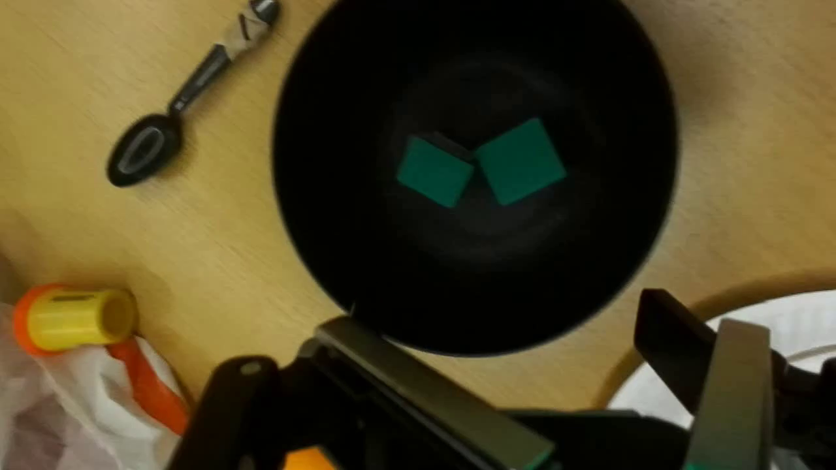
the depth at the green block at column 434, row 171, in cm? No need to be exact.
It's roughly 23 cm from the lens.
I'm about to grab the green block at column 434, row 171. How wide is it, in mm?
I'd put it at 23 mm.
